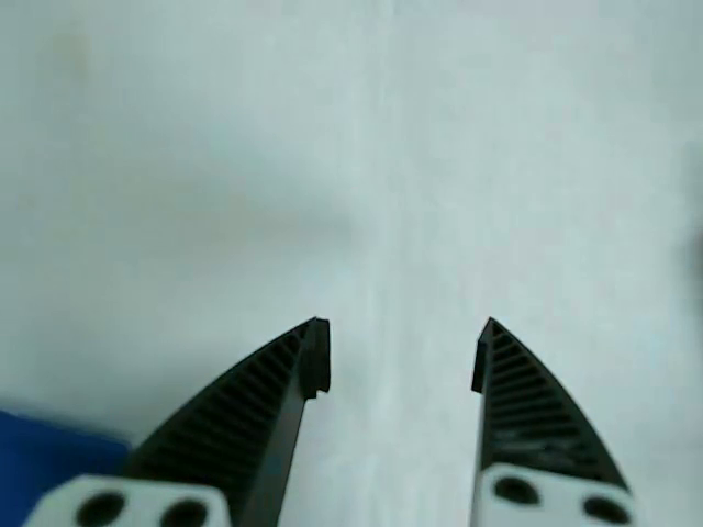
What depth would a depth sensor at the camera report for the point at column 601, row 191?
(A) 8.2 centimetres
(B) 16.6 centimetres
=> B
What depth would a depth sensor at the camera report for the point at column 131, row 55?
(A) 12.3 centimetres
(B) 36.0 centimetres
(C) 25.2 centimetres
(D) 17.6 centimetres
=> D
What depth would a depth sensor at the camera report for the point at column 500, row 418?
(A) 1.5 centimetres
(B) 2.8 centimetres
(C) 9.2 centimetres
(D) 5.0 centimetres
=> C
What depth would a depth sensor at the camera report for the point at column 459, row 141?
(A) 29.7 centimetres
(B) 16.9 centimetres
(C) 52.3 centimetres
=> B
